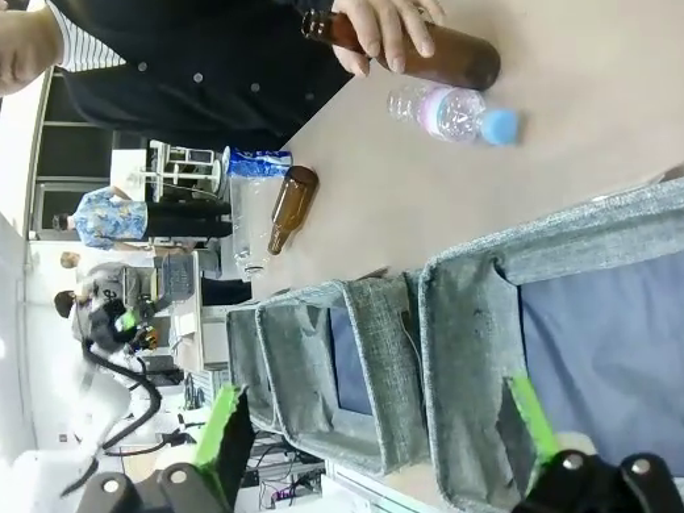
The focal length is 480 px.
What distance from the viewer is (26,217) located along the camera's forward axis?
482.2cm

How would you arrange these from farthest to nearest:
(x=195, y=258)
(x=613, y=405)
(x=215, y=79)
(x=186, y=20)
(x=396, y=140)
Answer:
(x=195, y=258) → (x=215, y=79) → (x=186, y=20) → (x=396, y=140) → (x=613, y=405)

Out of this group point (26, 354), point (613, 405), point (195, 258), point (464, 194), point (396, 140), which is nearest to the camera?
point (613, 405)

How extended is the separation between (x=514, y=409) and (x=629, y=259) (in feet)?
0.791

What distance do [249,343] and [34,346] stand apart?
527.0cm

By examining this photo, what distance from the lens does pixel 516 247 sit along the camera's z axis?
362mm

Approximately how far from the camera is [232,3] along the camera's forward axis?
2.276 feet

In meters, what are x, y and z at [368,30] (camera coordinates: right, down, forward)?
(0.022, -0.194, 0.375)

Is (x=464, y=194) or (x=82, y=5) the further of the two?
(x=82, y=5)

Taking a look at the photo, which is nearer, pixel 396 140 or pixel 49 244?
pixel 396 140

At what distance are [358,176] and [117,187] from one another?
446.2 cm

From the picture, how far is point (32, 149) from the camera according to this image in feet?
15.835

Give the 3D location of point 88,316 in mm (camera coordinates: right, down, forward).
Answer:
(-485, 114, 813)

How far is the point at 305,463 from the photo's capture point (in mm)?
2404

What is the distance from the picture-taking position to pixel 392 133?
591mm

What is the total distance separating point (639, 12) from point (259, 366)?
37.74 inches

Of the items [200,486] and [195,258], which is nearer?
[200,486]

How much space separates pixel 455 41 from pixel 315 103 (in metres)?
0.508

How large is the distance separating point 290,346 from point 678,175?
1.934 feet

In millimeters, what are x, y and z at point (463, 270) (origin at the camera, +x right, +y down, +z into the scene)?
(106, 12, 405)

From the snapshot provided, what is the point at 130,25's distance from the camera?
646 millimetres

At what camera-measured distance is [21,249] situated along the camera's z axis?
491.1 centimetres

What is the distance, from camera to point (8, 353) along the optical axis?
13.831 ft
